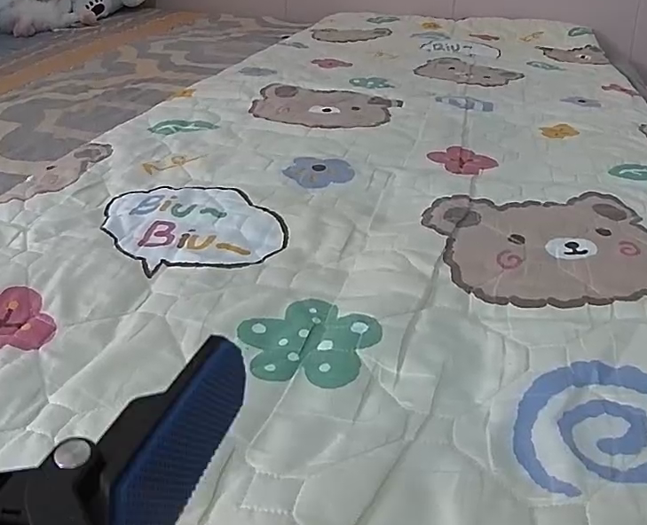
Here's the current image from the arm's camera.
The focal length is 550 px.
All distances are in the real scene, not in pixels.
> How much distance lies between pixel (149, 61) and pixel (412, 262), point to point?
1.047 m
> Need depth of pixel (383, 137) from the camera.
0.703 m
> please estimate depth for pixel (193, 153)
0.646 m
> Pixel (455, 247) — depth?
0.457 m
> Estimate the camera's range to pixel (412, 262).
0.439 m
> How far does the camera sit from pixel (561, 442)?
0.269 m
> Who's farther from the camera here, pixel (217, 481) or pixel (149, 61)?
pixel (149, 61)
